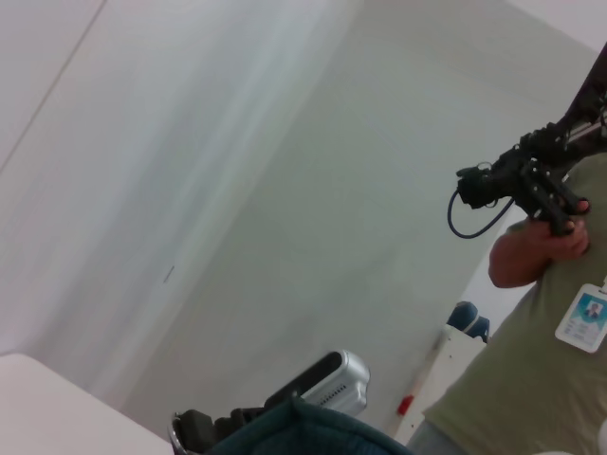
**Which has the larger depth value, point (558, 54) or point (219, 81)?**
point (558, 54)

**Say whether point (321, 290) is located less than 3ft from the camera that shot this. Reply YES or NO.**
NO

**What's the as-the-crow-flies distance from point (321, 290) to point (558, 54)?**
2.9ft

